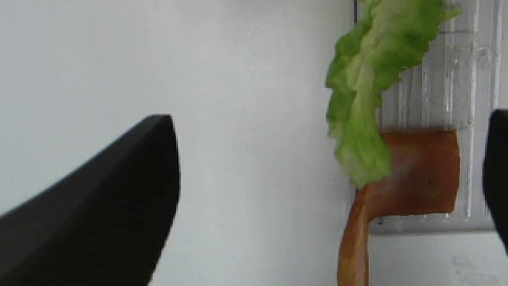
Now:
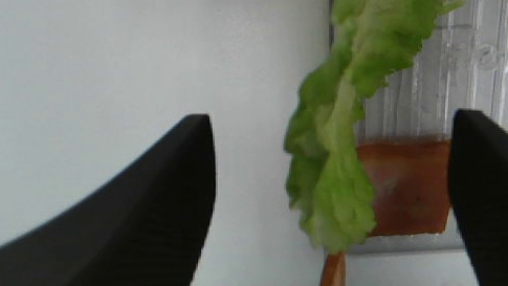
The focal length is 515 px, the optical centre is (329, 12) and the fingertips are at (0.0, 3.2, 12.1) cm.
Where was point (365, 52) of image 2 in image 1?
[381, 50]
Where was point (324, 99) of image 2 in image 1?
[353, 52]
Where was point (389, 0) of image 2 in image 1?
[400, 7]
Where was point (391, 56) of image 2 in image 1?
[403, 54]
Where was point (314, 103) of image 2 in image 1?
[346, 54]
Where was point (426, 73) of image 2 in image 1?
[433, 71]
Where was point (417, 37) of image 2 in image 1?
[424, 39]
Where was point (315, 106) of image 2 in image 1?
[347, 57]
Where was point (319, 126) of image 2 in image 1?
[349, 76]
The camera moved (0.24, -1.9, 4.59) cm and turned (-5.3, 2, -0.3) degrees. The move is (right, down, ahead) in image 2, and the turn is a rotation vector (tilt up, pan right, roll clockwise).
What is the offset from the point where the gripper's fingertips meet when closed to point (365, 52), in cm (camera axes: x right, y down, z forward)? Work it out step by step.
Same point in image 1: (381, 50)
Lens distortion: small
With the camera's turn undone = (381, 50) rotated by (5.3, -2, 0.3) degrees = (363, 2)
Disparity in y = 2 - 52 = -50 px
Pixels from centre = 2 - 12 = -10 px
Depth = (focal length · move down - pixels from centre · move ahead) / disparity = (515 · (-1.9) - (-10) · 4.59) / (-50) = (-978.5 - (-45.9)) / (-50) = -932.6 / (-50) = 18.7 cm
Right of the camera = (x - centre x) · depth / focal length = (365 - 329) · 18.7 / 515 = 1.3 cm
Down from the camera = (y - centre y) · depth / focal length = (52 - 12) · 18.7 / 515 = 1.5 cm
From the fingertips = (right, down, depth) - fingertips = (1.3, 1.5, 18.7) - (0.0, 3.2, 12.1) = (1.3, -1.7, 6.6) cm
Is that point where the fingertips would close? no
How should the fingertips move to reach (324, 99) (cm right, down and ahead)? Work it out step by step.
Same point in image 1: (353, 52)
Lens distortion: small
With the camera's turn undone = (353, 52) rotated by (5.3, -2, 0.3) degrees = (335, 4)
Disparity in y = 4 - 99 = -95 px
Pixels from centre = 4 - 12 = -8 px
Depth = (focal length · move down - pixels from centre · move ahead) / disparity = (515 · (-1.9) - (-8) · 4.59) / (-95) = (-978.5 - (-36.72)) / (-95) = -941.78 / (-95) = 9.9 cm
Right of the camera = (x - centre x) · depth / focal length = (324 - 329) · 9.9 / 515 = -0.1 cm
Down from the camera = (y - centre y) · depth / focal length = (99 - 12) · 9.9 / 515 = 1.7 cm
From the fingertips = (right, down, depth) - fingertips = (-0.1, 1.7, 9.9) - (0.0, 3.2, 12.1) = (-0.1, -1.5, -2.2) cm
Is that point where the fingertips would close? no
